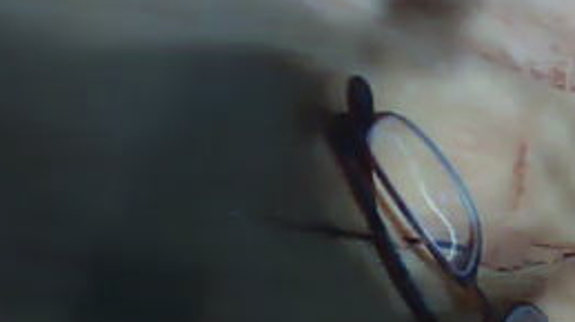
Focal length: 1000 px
So is the point at (473, 147) further from the camera than 40 centimeters, would you say?
no
At what distance from the camera does the point at (418, 27) appear? No need to be exact.
The point at (418, 27) sits about 27 centimeters away.
How much distance lies between the point at (358, 25) and the point at (465, 109), point to point? No need to be exact.
4 centimeters or so.
Find the depth of the point at (356, 252). No need to be exact.
28 centimeters or so.
Tell me the distance between the camera and the point at (518, 243). No need to be exact.
Around 29 centimeters.
What depth would a depth sensor at the camera report for the point at (465, 109)? No need to be exact.
The depth is 28 centimeters.
